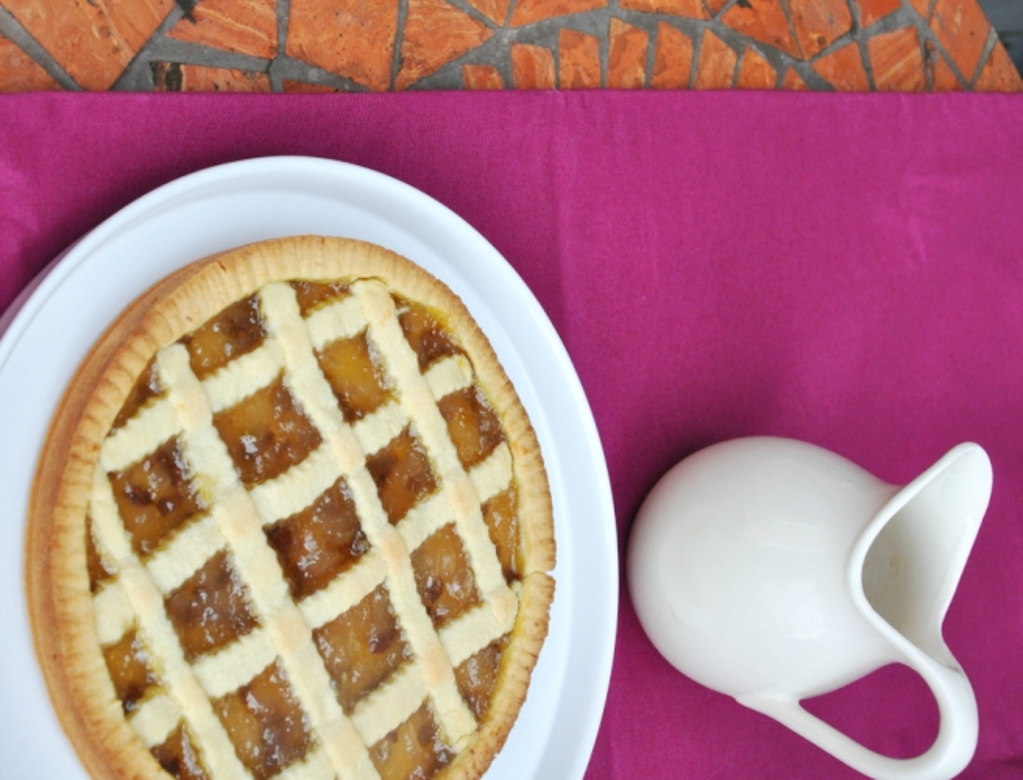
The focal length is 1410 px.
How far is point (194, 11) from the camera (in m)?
0.726
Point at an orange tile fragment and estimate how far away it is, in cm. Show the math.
Position in the image: (206, 78)
Edge pixels: (153, 75), (269, 83)
Span in pixels = sqrt((269 - 153)^2 + (83 - 75)^2) = 116 px
Real span: about 6.0 cm
Depth = focal length * real span / span in pixels = 1410 * 6.0 / 116 = 72.9 cm
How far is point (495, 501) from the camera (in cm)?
71.8
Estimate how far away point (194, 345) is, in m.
0.646
